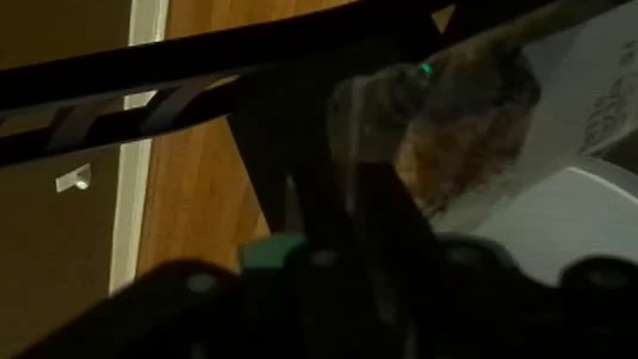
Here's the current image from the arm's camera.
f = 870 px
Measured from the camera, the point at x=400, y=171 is 0.178 meters away.
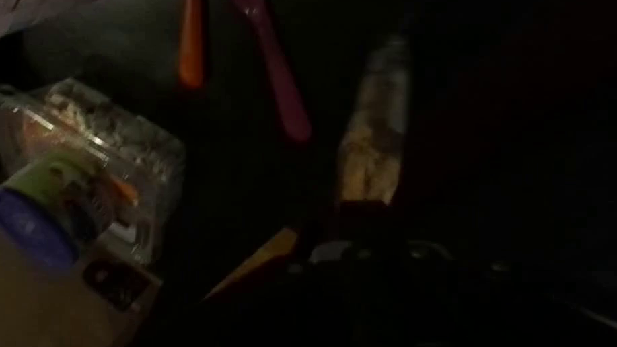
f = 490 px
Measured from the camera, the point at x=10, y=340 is 0.442 meters away.
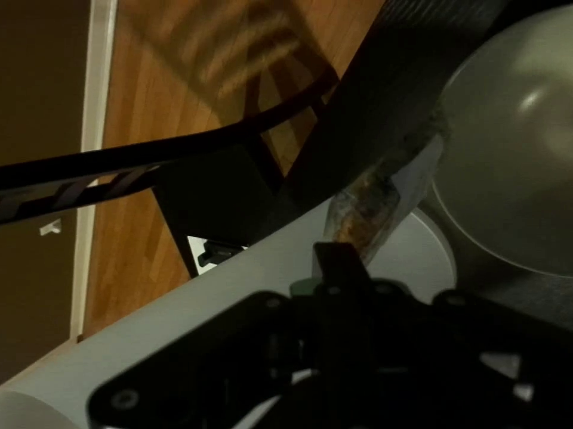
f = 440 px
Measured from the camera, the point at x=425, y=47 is 0.348 meters away.
